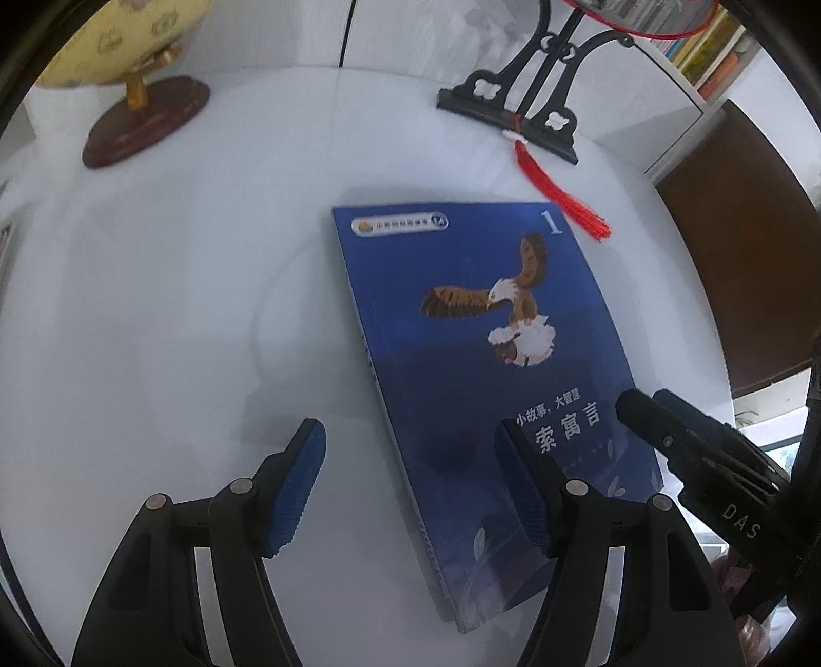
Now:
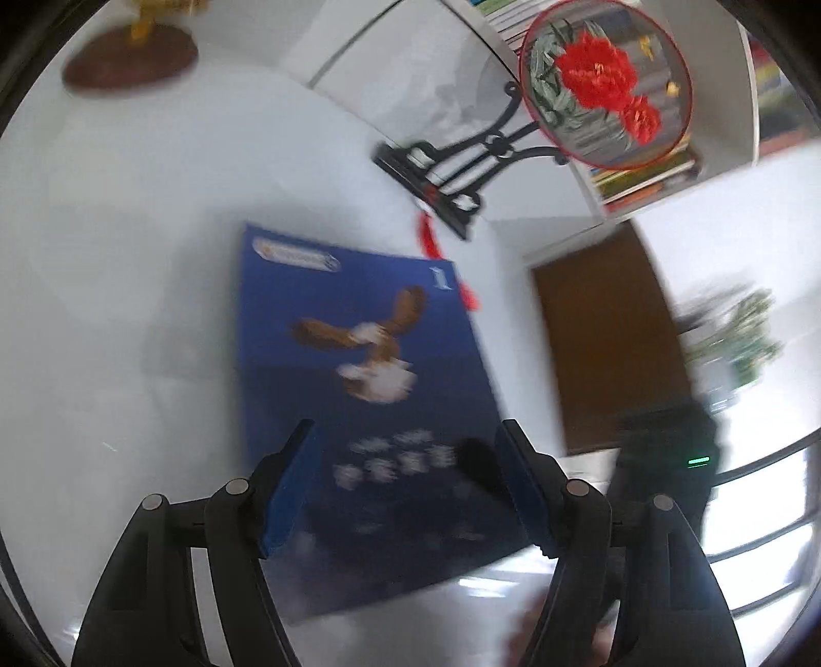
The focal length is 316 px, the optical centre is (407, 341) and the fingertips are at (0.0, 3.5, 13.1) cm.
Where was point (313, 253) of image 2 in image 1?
[415, 215]
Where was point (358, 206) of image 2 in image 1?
[446, 157]
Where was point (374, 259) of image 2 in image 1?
[482, 208]
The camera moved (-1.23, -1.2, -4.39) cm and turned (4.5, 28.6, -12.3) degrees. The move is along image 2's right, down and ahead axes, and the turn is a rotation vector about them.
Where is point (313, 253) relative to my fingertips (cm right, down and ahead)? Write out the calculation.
Match in image 1: (415, 215)
Lens distortion: too large to triangulate
Estimated depth ≈ 19.0 cm
Right of the camera ≈ -6.0 cm
Down from the camera ≈ -5.7 cm
Offset = (right, down, depth) - fingertips = (-6.0, -5.7, 19.0) - (0.0, 3.5, 13.1) = (-6.0, -9.2, 5.9) cm
Would the fingertips close on that exact spot? no
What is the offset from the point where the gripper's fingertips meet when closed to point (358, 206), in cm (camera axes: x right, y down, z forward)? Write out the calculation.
Match in image 1: (446, 157)
Lens distortion: too large to triangulate
Estimated depth ≈ 25.4 cm
Right of the camera ≈ -4.2 cm
Down from the camera ≈ -11.8 cm
Offset = (right, down, depth) - fingertips = (-4.2, -11.8, 25.4) - (0.0, 3.5, 13.1) = (-4.2, -15.3, 12.3) cm
Would the fingertips close on that exact spot? no
